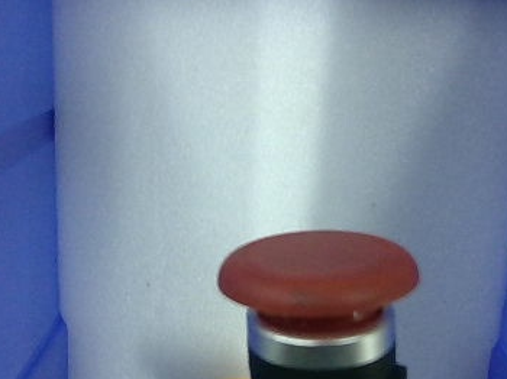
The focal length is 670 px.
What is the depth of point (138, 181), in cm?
25.1
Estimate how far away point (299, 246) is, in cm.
15.1
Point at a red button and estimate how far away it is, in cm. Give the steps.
Position in the image: (319, 279)
Edges: (219, 284), (417, 284)
Size in pixels = 417 − 219 = 198 px
Actual size ≈ 4.2 cm
Depth = focal length × actual size ÷ size in pixels = 670 × 4.2 ÷ 198 = 14.2 cm
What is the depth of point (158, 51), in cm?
23.9
